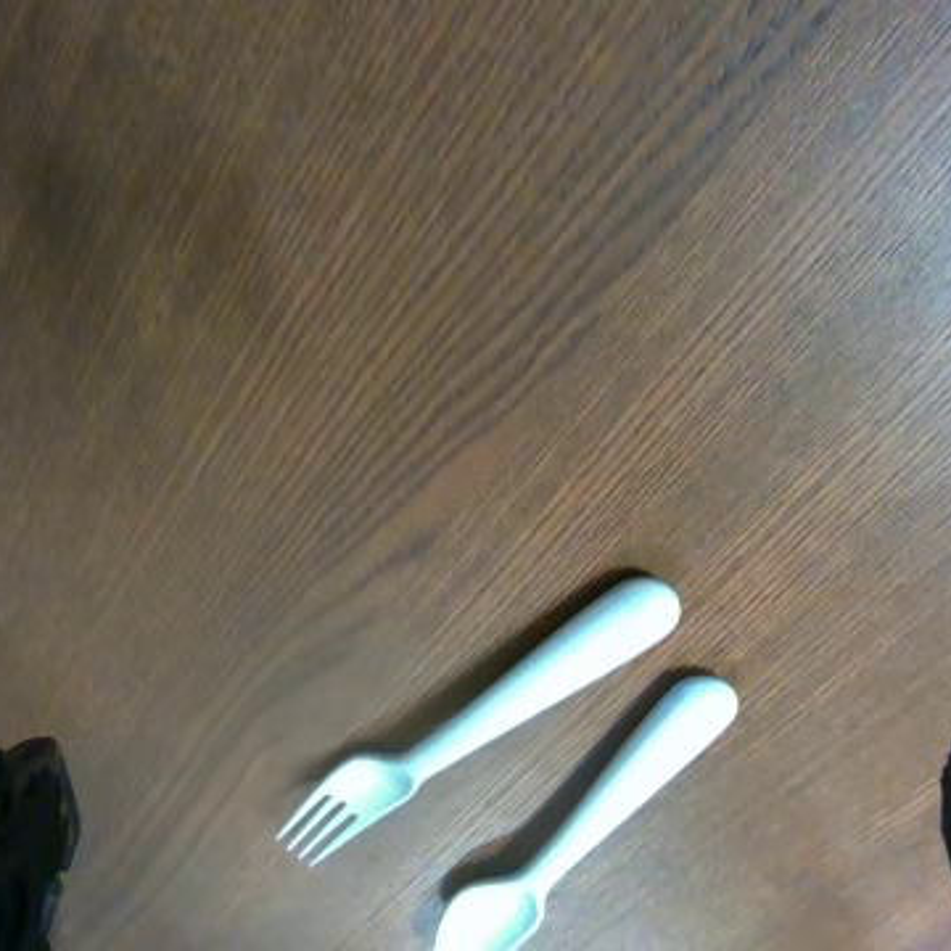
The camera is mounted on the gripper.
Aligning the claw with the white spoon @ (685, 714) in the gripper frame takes 0.060m to the right and 0.105m down.
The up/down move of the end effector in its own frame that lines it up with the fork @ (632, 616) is 0.068m down.
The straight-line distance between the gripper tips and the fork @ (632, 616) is 0.157m.
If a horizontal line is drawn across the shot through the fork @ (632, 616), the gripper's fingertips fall below it.
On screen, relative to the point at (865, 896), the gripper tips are higher.
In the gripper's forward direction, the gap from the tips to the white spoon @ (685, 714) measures 0.136m.
